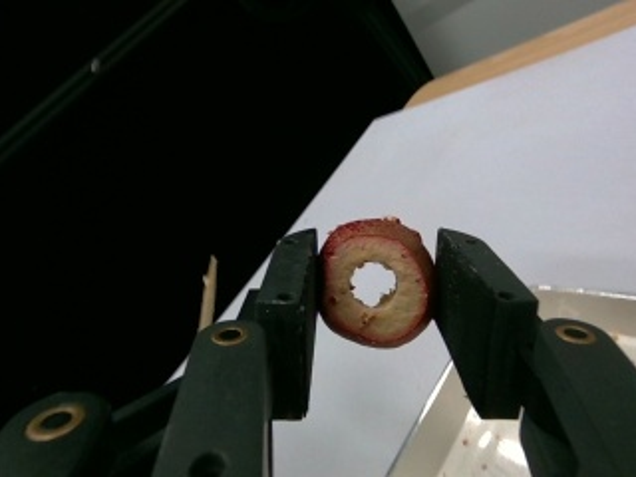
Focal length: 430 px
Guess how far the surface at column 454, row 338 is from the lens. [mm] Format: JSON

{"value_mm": 87}

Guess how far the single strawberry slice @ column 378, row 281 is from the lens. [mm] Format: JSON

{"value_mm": 312}

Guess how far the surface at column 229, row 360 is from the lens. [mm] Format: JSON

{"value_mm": 63}

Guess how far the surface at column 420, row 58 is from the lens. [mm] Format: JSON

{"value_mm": 1453}

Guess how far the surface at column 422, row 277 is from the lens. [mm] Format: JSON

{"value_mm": 87}

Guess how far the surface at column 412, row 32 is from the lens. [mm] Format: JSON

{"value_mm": 1607}

